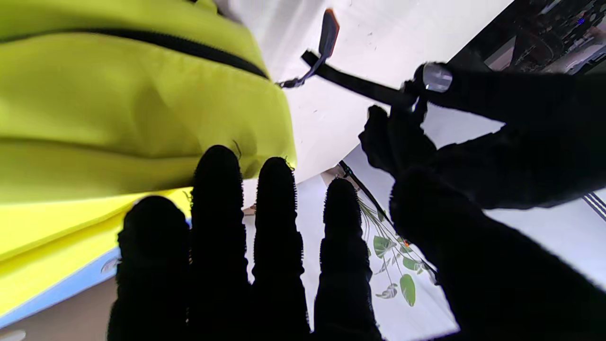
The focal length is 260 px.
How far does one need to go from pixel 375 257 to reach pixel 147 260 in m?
0.963

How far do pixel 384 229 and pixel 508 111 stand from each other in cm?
98.2

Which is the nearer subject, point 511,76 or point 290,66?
point 511,76

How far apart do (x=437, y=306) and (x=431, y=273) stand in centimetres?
12.4

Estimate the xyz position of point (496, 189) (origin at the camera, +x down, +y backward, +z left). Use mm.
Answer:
(11, -142, -114)

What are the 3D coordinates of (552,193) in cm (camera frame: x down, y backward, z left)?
(1.2, -13.1, -13.4)

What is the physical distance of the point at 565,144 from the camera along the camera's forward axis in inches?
4.90

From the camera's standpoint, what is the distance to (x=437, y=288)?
0.951m

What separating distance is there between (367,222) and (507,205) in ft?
3.023

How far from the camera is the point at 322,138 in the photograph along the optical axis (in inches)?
21.10

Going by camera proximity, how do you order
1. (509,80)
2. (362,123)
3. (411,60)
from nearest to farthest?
1. (509,80)
2. (411,60)
3. (362,123)

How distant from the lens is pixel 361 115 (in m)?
0.580

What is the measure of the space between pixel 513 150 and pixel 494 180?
18mm

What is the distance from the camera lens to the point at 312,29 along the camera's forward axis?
0.235m

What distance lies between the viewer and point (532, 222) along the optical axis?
2.729ft

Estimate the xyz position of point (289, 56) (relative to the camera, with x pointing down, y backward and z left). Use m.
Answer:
(-0.108, -0.248, 0.003)

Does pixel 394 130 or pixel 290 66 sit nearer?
pixel 394 130

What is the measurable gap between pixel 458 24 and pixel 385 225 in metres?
0.765

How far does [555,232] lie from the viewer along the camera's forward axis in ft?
2.665

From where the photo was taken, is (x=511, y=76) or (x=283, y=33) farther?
(x=283, y=33)

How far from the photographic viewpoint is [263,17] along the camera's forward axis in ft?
0.625

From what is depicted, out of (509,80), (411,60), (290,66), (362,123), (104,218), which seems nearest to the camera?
(509,80)

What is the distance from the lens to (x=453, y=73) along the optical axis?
135mm
